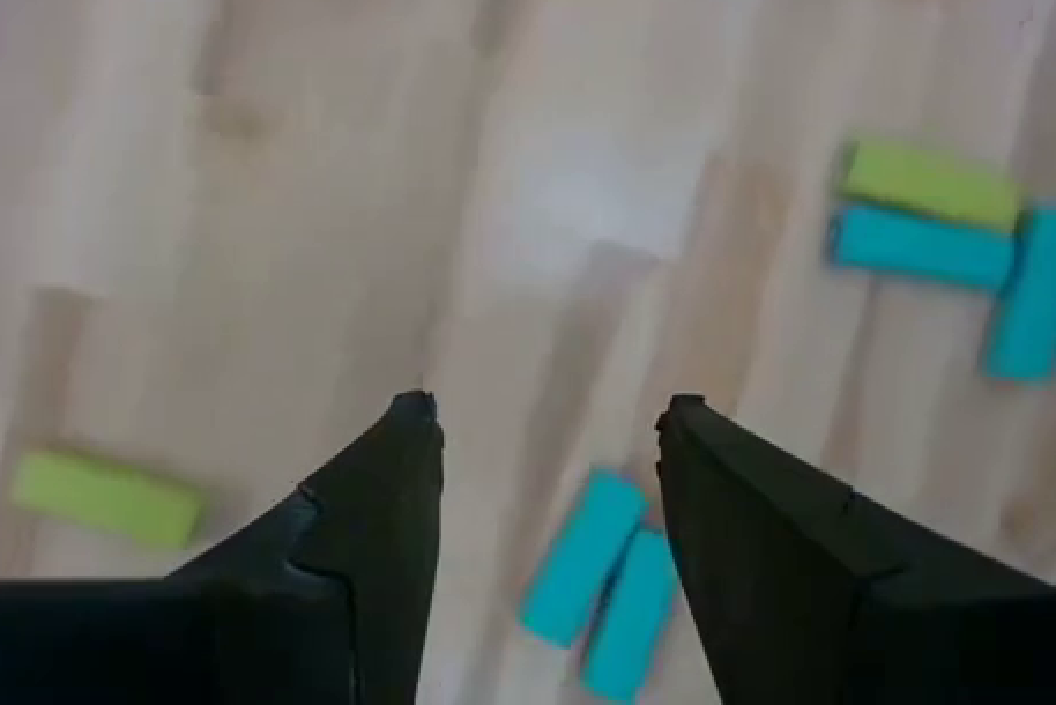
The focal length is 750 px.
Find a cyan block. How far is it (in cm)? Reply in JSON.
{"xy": [604, 521], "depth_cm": 32.0}
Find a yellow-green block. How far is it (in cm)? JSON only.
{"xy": [100, 495], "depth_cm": 31.6}
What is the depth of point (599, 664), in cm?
32.3
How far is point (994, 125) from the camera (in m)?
0.332
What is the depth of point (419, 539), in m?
0.084
